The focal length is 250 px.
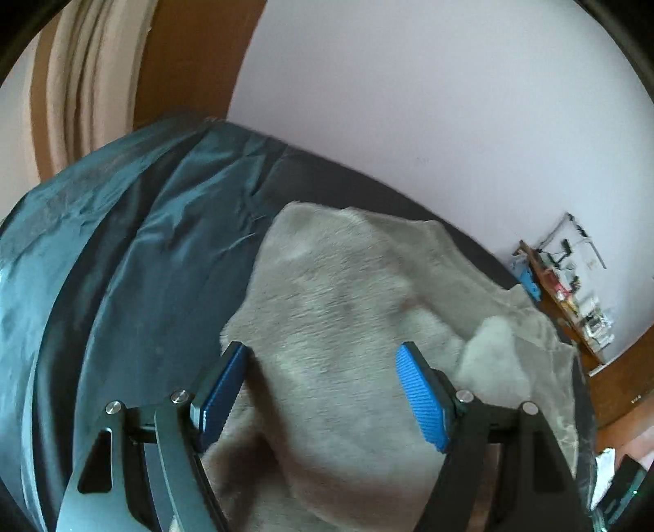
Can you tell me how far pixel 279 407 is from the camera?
107 millimetres

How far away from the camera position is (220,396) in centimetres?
7.9

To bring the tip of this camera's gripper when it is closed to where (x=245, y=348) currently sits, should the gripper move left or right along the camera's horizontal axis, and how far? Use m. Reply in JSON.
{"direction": "left", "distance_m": 0.037}

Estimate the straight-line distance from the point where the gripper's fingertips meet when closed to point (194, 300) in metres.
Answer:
0.095

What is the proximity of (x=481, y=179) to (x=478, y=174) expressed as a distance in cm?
3.7

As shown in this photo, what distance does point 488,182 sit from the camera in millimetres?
1094

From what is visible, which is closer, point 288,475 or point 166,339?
point 288,475

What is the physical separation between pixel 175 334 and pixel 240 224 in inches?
4.49

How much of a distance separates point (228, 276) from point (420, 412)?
0.506 ft

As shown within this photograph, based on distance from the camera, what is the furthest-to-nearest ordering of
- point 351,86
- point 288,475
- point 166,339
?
point 351,86, point 166,339, point 288,475

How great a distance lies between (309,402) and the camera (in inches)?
4.28

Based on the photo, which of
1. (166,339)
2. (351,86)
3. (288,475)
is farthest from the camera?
(351,86)

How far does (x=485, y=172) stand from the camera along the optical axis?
42.12 inches

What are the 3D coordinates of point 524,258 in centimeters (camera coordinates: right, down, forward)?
(124.0, -13.8, 117.2)

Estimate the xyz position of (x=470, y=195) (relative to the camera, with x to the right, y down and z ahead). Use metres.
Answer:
(0.832, -0.481, 1.177)

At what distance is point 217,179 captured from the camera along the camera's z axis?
240 millimetres

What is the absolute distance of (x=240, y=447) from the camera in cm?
9.5

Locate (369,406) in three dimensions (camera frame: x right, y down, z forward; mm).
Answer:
(23, 61, 111)

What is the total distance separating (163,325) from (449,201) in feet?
4.794

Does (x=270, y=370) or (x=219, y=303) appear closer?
(x=270, y=370)

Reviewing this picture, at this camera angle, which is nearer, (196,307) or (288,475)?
(288,475)

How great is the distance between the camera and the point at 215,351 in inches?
5.69

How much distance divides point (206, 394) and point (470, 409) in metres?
0.089

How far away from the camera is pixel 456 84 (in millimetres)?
830

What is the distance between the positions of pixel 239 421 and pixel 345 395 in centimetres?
5.3

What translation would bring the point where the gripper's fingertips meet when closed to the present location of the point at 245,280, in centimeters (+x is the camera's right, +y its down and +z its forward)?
(-5.7, -3.5, 5.1)

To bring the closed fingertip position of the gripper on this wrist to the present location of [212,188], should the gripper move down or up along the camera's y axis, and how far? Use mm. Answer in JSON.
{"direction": "up", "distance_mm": 131}
